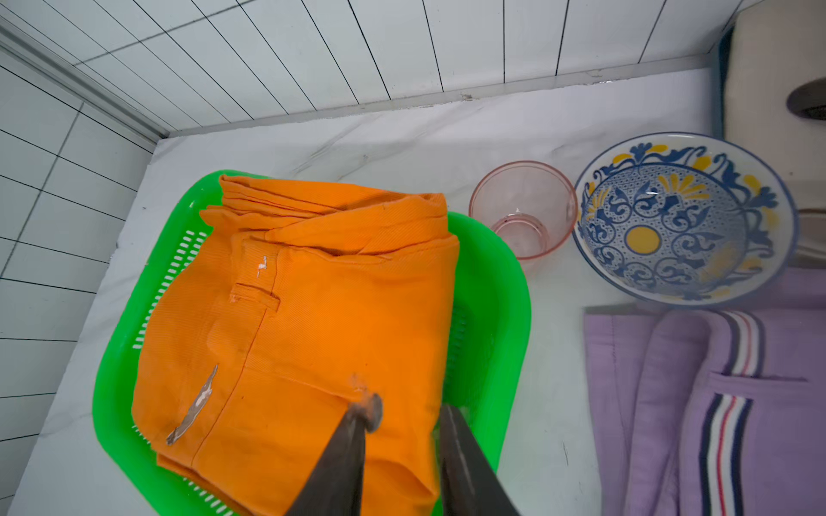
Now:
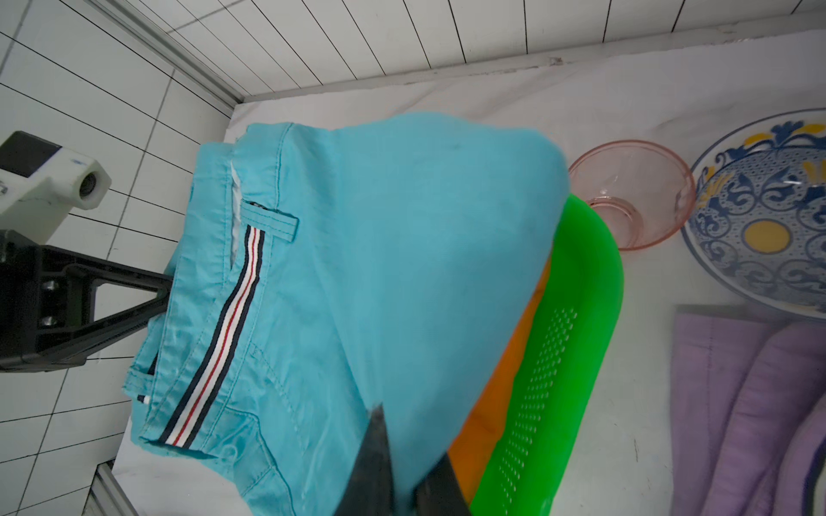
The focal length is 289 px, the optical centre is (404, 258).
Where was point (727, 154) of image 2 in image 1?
[601, 171]
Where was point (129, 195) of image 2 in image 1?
[18, 241]
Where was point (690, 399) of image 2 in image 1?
[604, 395]
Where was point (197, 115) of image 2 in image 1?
[112, 151]
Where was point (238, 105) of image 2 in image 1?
[161, 140]
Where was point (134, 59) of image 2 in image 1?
[30, 91]
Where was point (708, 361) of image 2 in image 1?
[614, 356]
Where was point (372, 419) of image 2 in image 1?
on the gripper
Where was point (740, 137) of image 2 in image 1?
[609, 157]
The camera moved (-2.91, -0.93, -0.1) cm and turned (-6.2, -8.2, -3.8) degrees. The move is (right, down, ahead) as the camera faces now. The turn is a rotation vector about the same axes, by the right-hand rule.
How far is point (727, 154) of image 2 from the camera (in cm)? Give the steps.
In image 1: (601, 171)
Lens distortion: small
Corrected for the turn = (601, 171) rotated by (6.2, 8.2, 3.8) degrees = (687, 139)
Disparity in x = 687 − 727 = -40 px
Pixels from centre = 687 − 404 = 283 px
Depth = (focal length × move right − pixels from centre × move ahead) / disparity = (289 × (-2.91) − 283 × (-0.1)) / (-40) = (-840.99 − (-28.3)) / (-40) = -812.69 / (-40) = 20.3 cm
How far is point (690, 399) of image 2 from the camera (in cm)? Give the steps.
In image 1: (604, 395)
Lens distortion: small, but non-square pixels can throw off triangulation
Depth ≈ 20.8 cm
